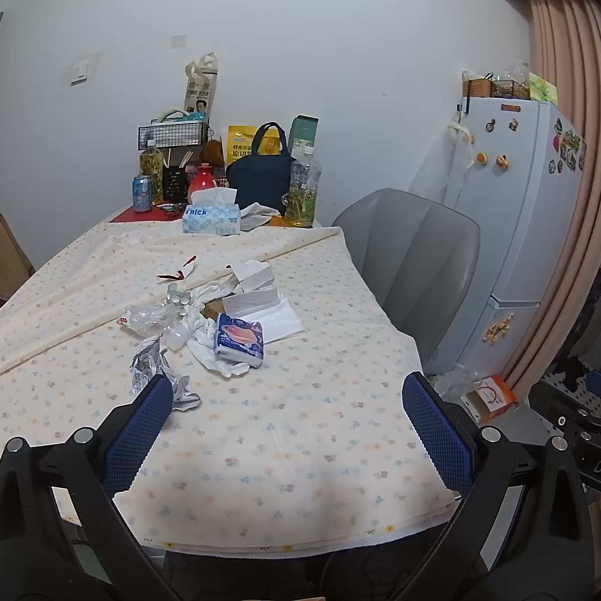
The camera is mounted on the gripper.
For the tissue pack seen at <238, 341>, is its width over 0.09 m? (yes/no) No.
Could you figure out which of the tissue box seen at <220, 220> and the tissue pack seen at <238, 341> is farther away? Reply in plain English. The tissue box is more distant.
